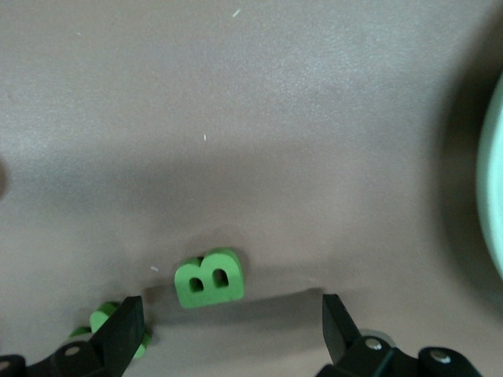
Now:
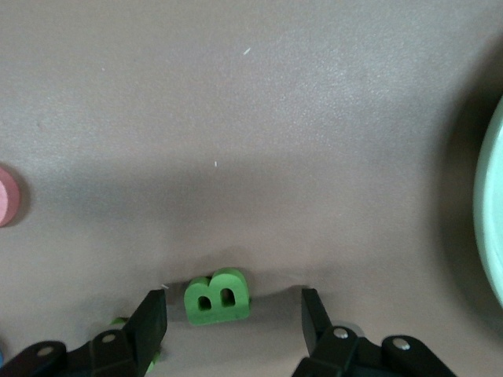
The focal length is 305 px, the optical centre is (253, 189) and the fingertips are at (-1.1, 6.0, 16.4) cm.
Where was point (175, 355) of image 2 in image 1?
[167, 339]
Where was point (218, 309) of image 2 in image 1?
[210, 291]
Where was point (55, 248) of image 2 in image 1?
[35, 231]
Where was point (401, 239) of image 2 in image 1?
[404, 229]
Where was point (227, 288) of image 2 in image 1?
[220, 268]
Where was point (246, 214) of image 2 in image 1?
[239, 198]
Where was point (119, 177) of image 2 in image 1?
[101, 152]
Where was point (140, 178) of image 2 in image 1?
[124, 154]
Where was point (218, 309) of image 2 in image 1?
[211, 290]
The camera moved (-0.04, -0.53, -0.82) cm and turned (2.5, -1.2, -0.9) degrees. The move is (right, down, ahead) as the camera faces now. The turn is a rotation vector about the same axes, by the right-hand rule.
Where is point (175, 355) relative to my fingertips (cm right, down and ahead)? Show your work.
Same point in image 1: (167, 339)
Lens distortion: small
Corrected for the turn = (167, 339) rotated by (-2.5, 1.2, 0.9) degrees = (170, 354)
Disparity in x = 170 - 175 = -5 px, too small to triangulate
Estimated depth ≈ 16.0 cm
Right of the camera = (x - centre x) * depth / focal length = (175 - 253) * 16.0 / 305 = -4.1 cm
Down from the camera = (y - centre y) * depth / focal length = (355 - 189) * 16.0 / 305 = 8.7 cm
From the fingertips = (right, down, depth) - fingertips = (-4.1, 8.7, 16.0) - (-1.1, 6.0, 16.4) = (-3.0, 2.7, -0.4) cm
Would the fingertips close on that exact spot? no
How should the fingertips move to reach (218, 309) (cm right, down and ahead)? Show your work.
Same point in image 1: (210, 291)
Lens distortion: small
Corrected for the turn = (210, 291) rotated by (-2.5, 1.2, 0.9) degrees = (214, 305)
Disparity in x = 214 - 218 = -4 px, too small to triangulate
Estimated depth ≈ 14.7 cm
Right of the camera = (x - centre x) * depth / focal length = (218 - 253) * 14.7 / 305 = -1.7 cm
Down from the camera = (y - centre y) * depth / focal length = (309 - 189) * 14.7 / 305 = 5.8 cm
From the fingertips = (right, down, depth) - fingertips = (-1.7, 5.8, 14.7) - (-1.1, 6.0, 16.4) = (-0.6, -0.2, -1.7) cm
Would the fingertips close on that exact spot? yes
